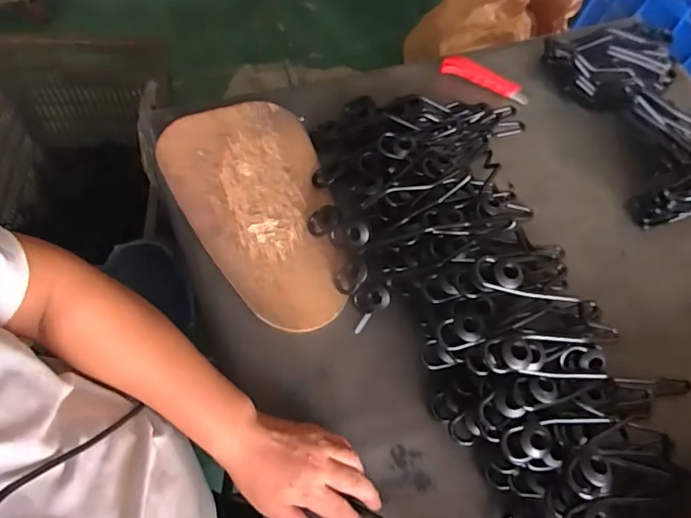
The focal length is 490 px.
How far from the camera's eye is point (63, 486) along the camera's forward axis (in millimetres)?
330

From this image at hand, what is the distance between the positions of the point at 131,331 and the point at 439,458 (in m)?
0.36

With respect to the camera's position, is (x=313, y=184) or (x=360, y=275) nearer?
(x=360, y=275)

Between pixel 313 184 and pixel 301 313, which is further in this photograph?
pixel 313 184

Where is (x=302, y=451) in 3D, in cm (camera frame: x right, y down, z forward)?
(-4.3, 18.7, 47.6)

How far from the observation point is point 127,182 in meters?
1.46

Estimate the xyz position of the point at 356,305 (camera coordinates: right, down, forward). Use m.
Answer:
(0.012, 0.058, 0.614)

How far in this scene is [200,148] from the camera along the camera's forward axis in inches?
26.46

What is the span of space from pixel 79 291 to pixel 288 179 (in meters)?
0.34

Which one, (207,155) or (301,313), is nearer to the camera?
(301,313)

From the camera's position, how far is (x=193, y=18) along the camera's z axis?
1.85m

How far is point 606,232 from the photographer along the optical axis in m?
0.74

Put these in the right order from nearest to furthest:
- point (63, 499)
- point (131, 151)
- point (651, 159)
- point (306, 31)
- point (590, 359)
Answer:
point (63, 499) → point (590, 359) → point (651, 159) → point (131, 151) → point (306, 31)

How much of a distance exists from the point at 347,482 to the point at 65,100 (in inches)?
52.17

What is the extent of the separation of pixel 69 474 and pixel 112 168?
129.8 cm

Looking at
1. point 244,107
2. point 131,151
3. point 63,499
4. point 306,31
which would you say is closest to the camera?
point 63,499

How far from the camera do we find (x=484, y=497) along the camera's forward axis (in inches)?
21.23

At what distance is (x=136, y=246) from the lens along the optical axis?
0.76m

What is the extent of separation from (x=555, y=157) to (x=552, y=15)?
886mm

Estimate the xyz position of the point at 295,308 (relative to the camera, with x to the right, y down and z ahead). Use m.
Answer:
(-0.062, 0.060, 0.589)

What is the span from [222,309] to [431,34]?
1269 millimetres

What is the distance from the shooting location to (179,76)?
1.58 meters

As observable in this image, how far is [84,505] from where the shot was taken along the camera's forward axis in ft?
1.12
